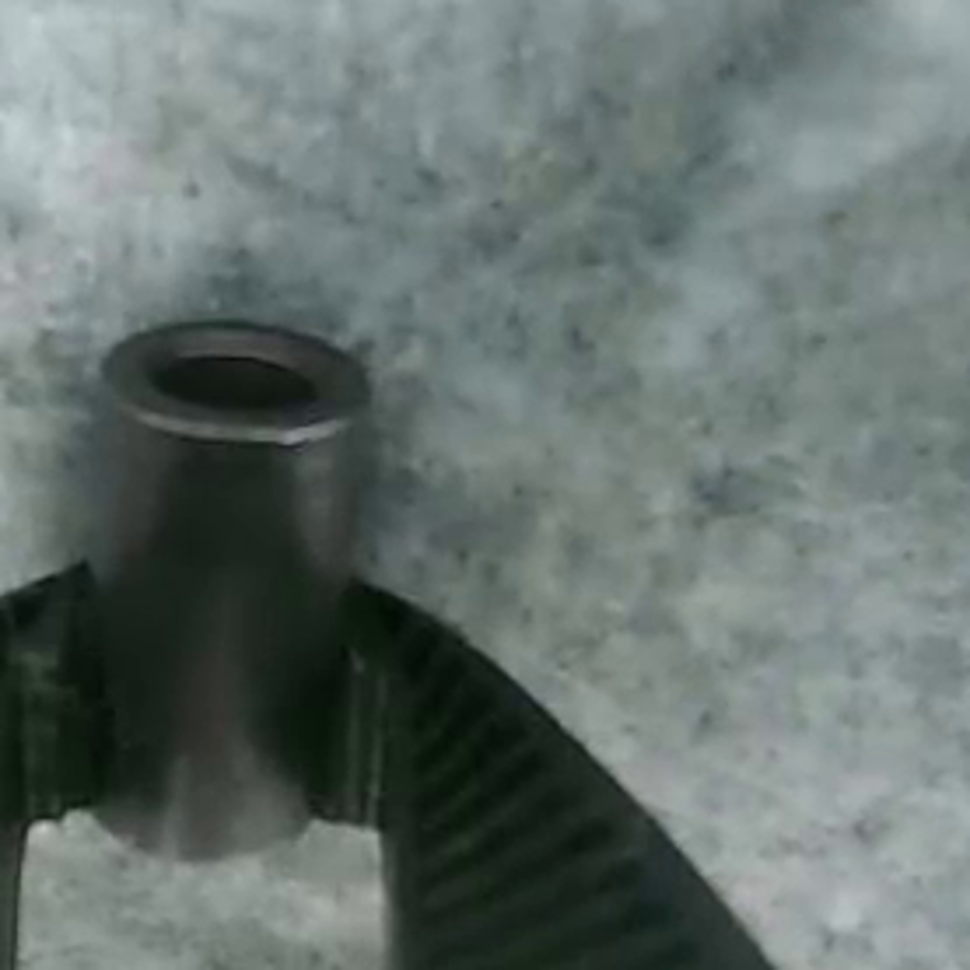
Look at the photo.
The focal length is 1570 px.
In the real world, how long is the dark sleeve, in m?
0.039 m.
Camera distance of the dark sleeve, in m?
0.102 m.
